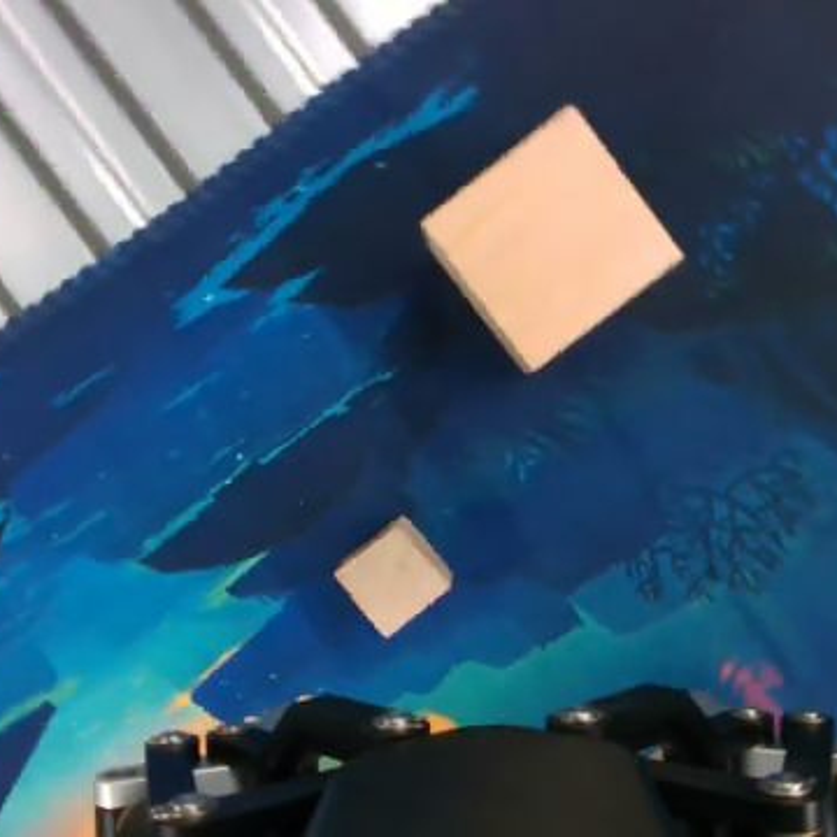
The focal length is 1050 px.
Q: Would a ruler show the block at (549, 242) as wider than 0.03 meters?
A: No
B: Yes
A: B: Yes
